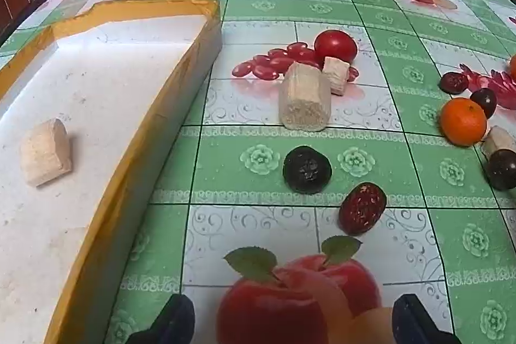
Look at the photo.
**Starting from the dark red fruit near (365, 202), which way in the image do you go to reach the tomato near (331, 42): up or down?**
up

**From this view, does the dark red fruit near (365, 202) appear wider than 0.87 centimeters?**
yep

